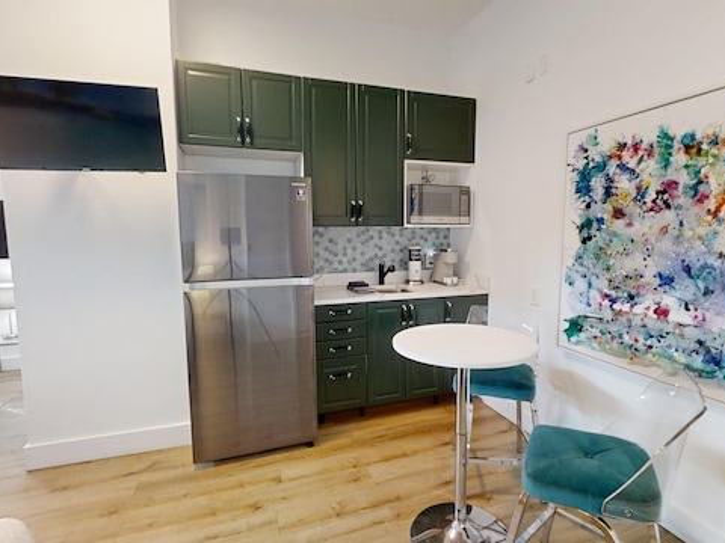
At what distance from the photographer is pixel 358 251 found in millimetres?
3385

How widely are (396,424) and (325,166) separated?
1.95 m

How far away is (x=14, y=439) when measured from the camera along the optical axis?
2.79m

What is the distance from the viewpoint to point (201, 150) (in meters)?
2.79

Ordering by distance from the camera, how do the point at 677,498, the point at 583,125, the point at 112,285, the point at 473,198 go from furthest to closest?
the point at 473,198
the point at 112,285
the point at 583,125
the point at 677,498

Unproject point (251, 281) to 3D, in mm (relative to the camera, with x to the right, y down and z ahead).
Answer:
(-650, 59, 2366)

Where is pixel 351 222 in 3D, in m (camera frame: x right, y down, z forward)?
(-0.08, -0.37, 2.97)

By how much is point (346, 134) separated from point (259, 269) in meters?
1.22

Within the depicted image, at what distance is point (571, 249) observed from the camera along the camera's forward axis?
7.20 feet

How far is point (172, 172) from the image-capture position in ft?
8.18

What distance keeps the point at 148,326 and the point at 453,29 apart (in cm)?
330

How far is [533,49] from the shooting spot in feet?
8.12

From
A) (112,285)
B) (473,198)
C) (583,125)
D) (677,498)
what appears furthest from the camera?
(473,198)

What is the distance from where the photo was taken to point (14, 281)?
2.36 meters

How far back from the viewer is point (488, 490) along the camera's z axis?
6.93 ft

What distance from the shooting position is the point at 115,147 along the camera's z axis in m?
2.23

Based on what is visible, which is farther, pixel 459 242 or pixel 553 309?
pixel 459 242

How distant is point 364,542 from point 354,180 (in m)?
2.24

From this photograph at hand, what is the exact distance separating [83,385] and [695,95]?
3543mm

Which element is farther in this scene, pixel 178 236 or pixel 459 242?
pixel 459 242

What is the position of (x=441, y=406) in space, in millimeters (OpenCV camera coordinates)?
(653, 1096, 3138)

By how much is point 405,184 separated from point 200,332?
1.81 m

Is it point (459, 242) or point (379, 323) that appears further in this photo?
point (459, 242)
